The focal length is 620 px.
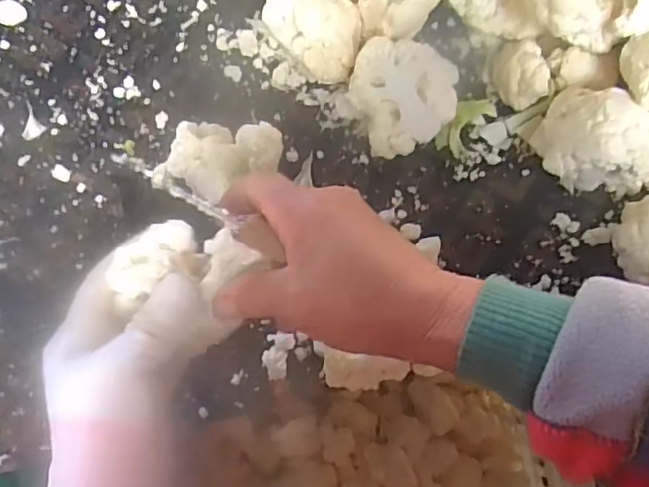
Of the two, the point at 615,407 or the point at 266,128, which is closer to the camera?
the point at 615,407

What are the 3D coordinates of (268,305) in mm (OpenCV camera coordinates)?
(-27, 30, 296)

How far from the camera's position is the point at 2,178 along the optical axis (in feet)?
1.397

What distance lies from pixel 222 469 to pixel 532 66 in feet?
1.365

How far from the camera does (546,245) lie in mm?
416

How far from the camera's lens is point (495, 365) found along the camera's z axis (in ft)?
0.850

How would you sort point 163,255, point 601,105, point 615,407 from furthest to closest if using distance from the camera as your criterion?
point 601,105
point 163,255
point 615,407

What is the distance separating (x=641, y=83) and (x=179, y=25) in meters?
0.309

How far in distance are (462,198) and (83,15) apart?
30.3 centimetres

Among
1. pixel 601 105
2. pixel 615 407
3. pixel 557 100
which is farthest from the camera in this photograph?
pixel 557 100

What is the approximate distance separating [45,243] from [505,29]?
34.2cm

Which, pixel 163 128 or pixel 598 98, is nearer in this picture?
pixel 598 98

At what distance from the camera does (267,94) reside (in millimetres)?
433

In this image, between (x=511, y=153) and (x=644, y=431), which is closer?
(x=644, y=431)

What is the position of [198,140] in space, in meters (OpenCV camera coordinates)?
(-0.080, -0.065, 0.390)

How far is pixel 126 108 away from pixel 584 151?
30.4cm

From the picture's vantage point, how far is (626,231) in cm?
38.6

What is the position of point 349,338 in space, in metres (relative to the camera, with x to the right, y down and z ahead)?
(0.012, 0.044, 0.282)

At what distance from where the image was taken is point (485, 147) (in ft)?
1.384

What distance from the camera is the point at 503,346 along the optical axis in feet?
0.845

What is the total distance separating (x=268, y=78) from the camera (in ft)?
1.427

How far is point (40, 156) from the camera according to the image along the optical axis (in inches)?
16.84

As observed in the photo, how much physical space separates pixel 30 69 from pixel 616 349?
0.417 metres
